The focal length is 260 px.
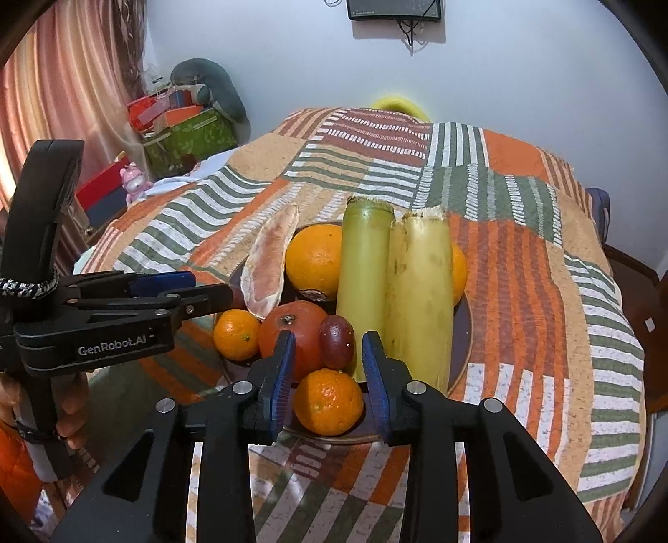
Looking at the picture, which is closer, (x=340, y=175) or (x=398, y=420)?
(x=398, y=420)

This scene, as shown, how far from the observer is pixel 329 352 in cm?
12.8

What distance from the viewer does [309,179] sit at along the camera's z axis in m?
0.35

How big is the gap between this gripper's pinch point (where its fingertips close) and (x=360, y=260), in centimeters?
5.3

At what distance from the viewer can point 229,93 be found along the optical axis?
1.11 metres

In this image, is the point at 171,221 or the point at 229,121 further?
the point at 229,121

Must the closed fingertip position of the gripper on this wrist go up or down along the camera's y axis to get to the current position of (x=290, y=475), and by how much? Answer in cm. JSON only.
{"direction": "down", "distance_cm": 8.3}

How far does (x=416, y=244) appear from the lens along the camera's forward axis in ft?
0.41

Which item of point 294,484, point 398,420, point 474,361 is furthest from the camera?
point 474,361

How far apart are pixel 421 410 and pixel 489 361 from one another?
125 millimetres

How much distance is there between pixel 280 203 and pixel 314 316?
211 millimetres

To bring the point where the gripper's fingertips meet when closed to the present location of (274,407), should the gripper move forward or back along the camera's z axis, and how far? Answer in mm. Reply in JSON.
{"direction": "back", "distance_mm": 56}

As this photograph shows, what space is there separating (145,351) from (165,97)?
1656mm

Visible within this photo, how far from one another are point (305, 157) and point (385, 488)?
1.378ft

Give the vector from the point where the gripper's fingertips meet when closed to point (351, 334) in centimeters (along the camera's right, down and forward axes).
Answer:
(1.2, -0.7, 0.2)

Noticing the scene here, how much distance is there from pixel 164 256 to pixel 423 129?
1.582 feet

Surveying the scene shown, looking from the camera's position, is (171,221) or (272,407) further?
(171,221)

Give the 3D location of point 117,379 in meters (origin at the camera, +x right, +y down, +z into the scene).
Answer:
(-0.191, 0.094, 0.164)

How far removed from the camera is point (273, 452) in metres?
0.13

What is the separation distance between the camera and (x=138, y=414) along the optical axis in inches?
5.69

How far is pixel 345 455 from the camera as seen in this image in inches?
4.93

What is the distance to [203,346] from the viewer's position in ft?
0.61

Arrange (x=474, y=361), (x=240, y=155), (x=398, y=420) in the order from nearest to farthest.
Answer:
(x=398, y=420) → (x=474, y=361) → (x=240, y=155)

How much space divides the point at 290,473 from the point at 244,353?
0.08 m

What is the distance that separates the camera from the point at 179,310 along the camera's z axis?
0.12 meters

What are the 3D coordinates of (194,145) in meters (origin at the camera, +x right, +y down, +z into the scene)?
(-0.726, -0.721, 1.157)

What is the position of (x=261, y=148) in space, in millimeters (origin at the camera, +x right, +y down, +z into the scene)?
(-114, -224, 401)
